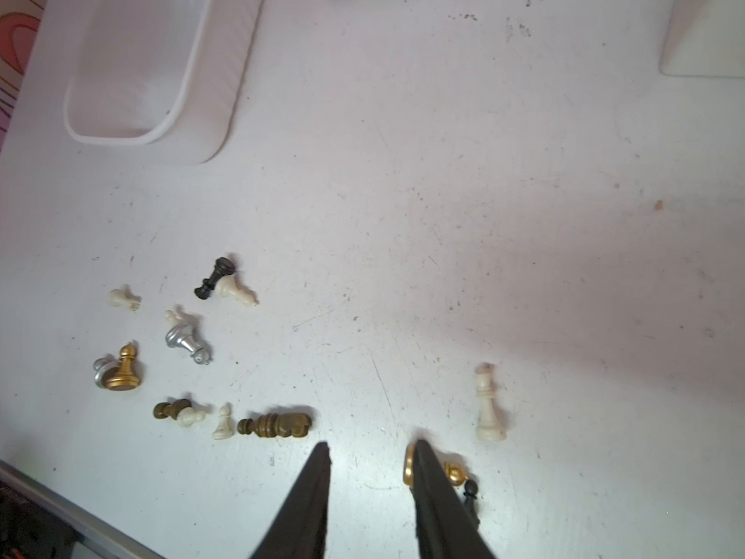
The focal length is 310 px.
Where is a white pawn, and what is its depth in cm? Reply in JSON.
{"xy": [489, 432], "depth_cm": 19.9}
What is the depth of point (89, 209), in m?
0.378
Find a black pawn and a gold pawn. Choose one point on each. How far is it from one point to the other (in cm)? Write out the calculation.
Black pawn: at (225, 269), depth: about 28.7 cm
Gold pawn: at (123, 381), depth: about 29.6 cm
Gap in the image plane: about 14.2 cm
Depth gap = 29.6 - 28.7 = 0.9 cm
Straight-line distance = sqrt(gap in the image plane^2 + depth gap^2) = sqrt(14.2^2 + 0.9^2) = 14.2 cm
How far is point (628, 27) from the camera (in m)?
0.228
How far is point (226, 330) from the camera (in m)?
0.291
